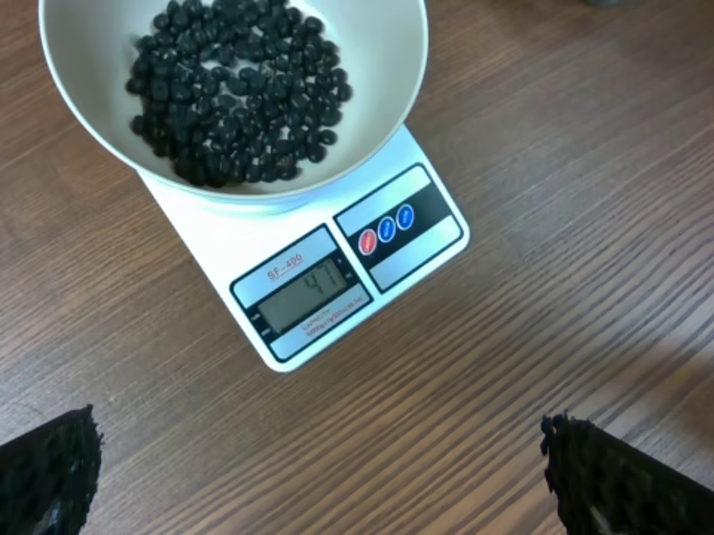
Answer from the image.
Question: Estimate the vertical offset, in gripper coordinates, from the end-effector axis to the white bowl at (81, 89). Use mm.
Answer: Up 50 millimeters.

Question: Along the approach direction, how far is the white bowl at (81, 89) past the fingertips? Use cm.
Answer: 15 centimeters.

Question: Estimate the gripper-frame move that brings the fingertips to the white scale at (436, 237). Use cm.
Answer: Right 6 centimeters, down 4 centimeters, forward 21 centimeters.

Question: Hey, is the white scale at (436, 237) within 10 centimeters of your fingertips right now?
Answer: No.

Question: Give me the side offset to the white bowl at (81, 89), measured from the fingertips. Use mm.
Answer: Left 110 millimeters.

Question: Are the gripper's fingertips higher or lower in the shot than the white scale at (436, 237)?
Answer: Lower.

